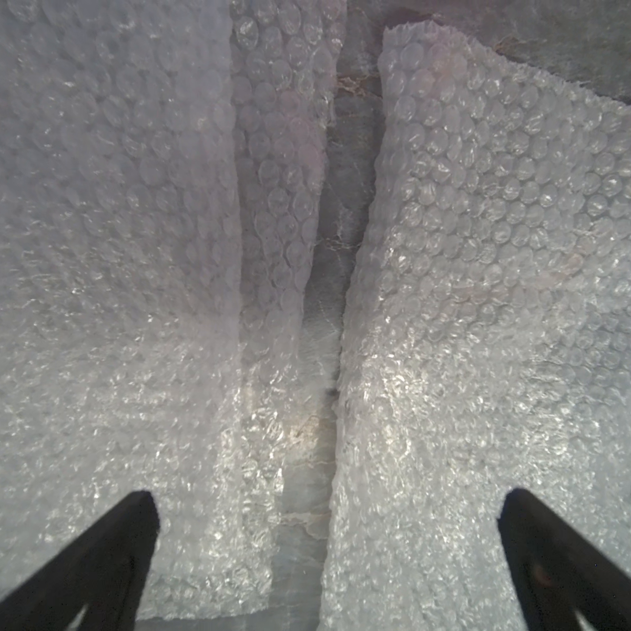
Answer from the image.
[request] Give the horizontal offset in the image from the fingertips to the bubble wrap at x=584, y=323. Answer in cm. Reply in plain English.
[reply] With respect to the gripper tips, the lateral displacement of the bubble wrap at x=584, y=323 is 14 centimetres right.
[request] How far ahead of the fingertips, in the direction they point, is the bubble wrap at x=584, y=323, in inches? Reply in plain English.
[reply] To be level with the bubble wrap at x=584, y=323, the gripper must still advance 4 inches.
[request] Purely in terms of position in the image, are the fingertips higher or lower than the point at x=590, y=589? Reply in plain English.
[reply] The fingertips are higher in the image.
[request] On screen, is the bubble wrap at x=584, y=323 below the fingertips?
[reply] No.
